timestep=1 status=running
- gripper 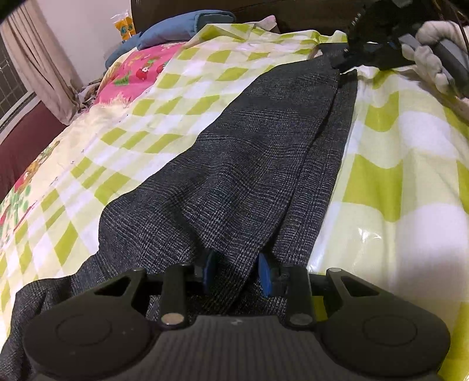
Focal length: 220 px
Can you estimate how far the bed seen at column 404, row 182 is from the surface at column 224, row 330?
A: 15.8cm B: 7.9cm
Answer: A: 15.8cm
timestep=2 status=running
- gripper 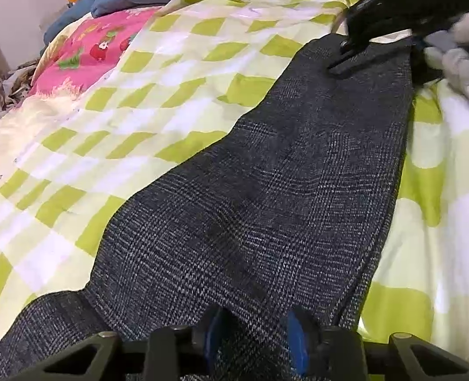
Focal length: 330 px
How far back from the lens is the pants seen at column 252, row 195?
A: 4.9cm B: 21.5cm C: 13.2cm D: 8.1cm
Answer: B: 21.5cm
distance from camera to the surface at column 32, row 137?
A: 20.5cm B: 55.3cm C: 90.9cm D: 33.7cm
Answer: B: 55.3cm
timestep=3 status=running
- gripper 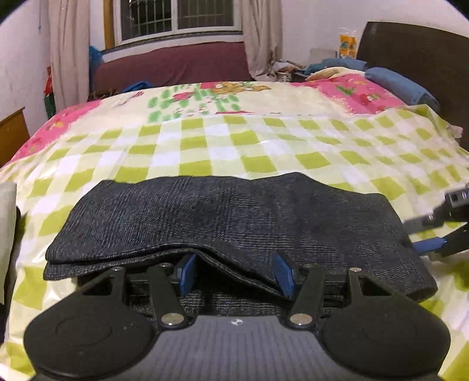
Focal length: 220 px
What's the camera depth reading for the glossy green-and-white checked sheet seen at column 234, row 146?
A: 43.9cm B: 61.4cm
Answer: A: 43.9cm
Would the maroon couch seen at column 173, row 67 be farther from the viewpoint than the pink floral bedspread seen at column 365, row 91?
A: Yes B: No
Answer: A: Yes
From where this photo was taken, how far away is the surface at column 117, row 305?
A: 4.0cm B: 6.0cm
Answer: B: 6.0cm
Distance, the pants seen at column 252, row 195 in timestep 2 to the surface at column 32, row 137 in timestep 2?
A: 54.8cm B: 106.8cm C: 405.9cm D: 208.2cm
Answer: A: 54.8cm
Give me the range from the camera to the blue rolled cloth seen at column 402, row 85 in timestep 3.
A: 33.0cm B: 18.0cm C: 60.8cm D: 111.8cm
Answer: C: 60.8cm
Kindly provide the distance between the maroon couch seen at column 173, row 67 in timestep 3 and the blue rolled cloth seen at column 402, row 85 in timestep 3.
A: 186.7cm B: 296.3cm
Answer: A: 186.7cm
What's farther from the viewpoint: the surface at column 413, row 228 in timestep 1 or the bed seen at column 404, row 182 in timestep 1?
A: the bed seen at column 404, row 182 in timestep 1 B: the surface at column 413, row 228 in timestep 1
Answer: A: the bed seen at column 404, row 182 in timestep 1
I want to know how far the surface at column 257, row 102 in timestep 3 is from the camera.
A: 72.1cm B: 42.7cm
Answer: A: 72.1cm
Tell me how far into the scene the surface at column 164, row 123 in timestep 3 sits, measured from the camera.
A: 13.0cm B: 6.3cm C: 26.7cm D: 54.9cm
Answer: D: 54.9cm
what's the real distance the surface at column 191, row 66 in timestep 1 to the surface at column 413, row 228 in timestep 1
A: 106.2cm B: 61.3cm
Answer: B: 61.3cm
